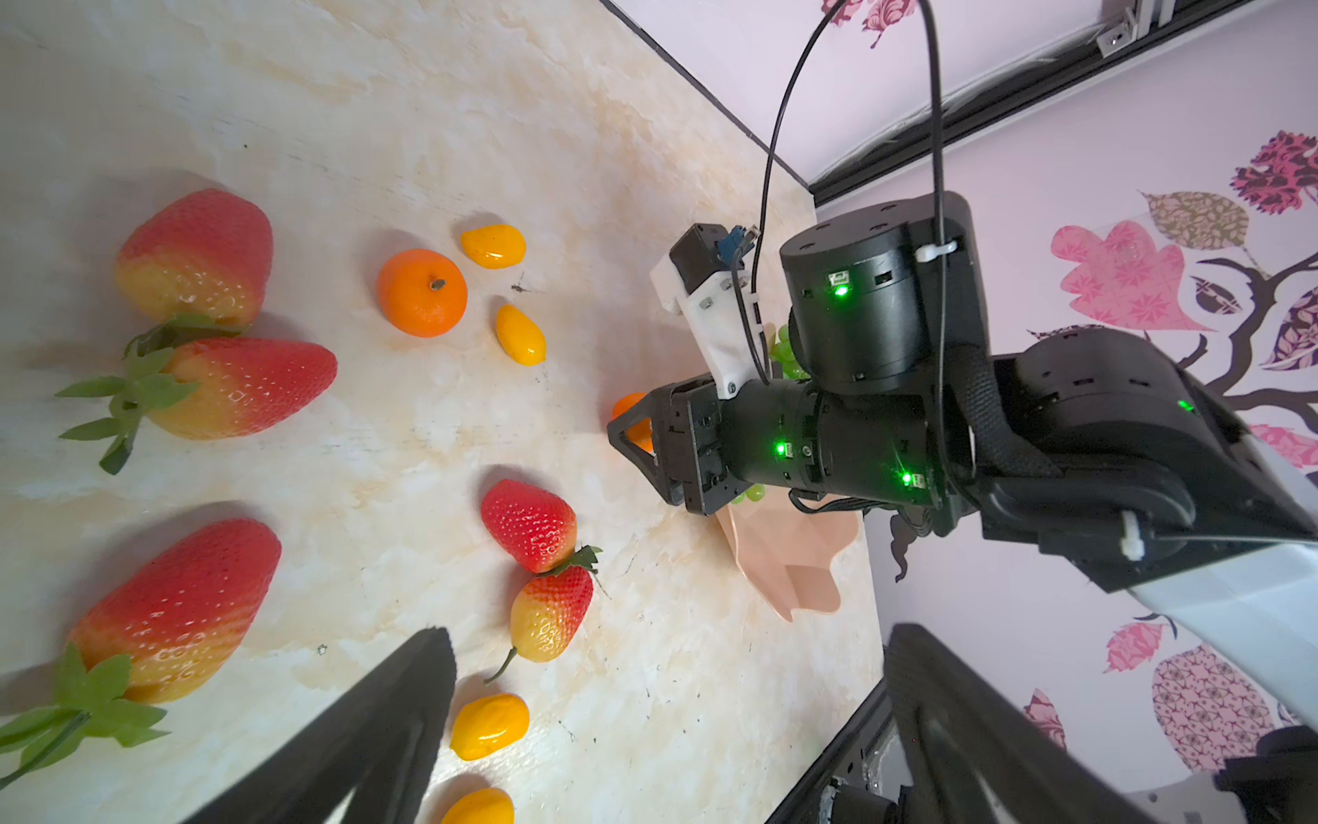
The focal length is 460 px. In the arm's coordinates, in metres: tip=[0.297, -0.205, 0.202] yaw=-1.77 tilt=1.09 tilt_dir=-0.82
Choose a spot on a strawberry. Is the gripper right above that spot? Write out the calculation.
Strawberry: at (194, 259)
Spot straight below the gripper: (365, 609)
Error right in the image ≈ -0.088 m
Error up in the image ≈ 0.116 m
Image right, in the arm's axes = (cos(yaw), sin(yaw)) = (cos(-1.77), sin(-1.77)) = (-0.198, -0.980)
Image up, in the arm's axes = (-sin(yaw), cos(yaw)) = (0.980, -0.198)
Move = error right · image right + error up · image up = -0.088 · (-0.198, -0.980) + 0.116 · (0.980, -0.198) = (0.131, 0.063) m
Goal = tip + move = (0.297, -0.205) + (0.131, 0.063) = (0.428, -0.142) m
Length of the move = √(0.131² + 0.063²) = 0.145 m
Lined up (within 0.02 m)? 0.145 ≥ 0.02, so no
